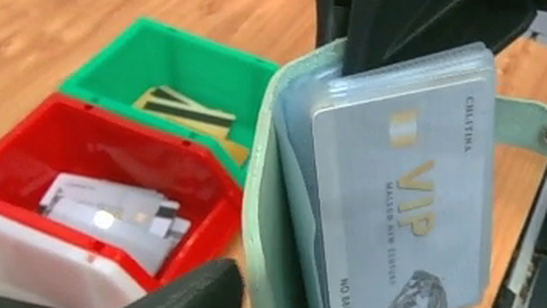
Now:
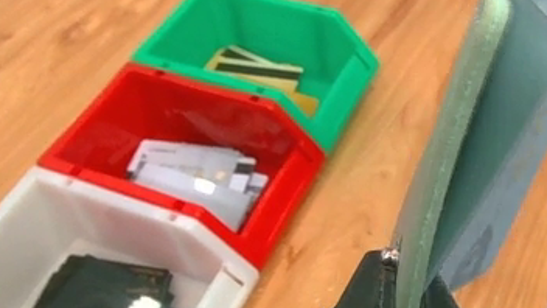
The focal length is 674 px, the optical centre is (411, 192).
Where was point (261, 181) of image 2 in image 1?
[183, 226]
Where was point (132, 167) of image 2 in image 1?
[46, 200]
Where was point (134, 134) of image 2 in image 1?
[51, 167]
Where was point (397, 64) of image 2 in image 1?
hidden
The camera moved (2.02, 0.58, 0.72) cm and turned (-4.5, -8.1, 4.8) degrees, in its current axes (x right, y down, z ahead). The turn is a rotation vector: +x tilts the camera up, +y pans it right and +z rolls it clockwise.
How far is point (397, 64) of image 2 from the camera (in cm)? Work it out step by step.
Match in image 1: hidden, so can't triangulate
Depth by eye ~ 67.5 cm
